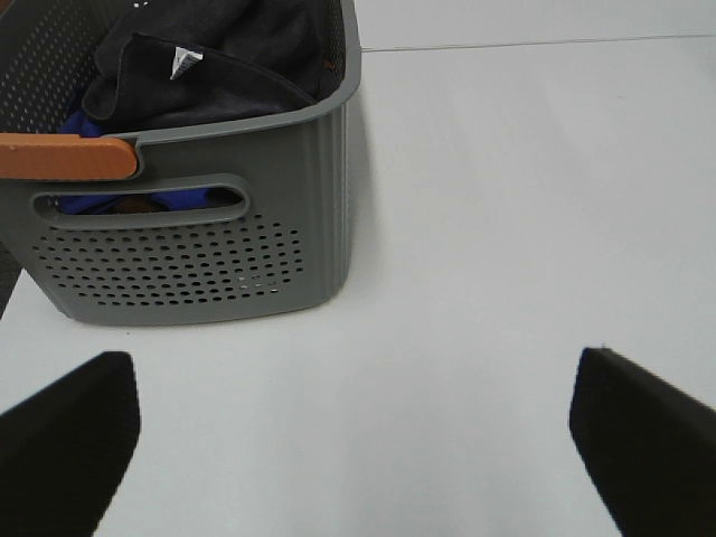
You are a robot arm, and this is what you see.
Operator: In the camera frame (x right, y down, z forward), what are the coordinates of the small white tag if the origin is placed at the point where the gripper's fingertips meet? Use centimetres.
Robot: -13.7, -18.1, 32.6
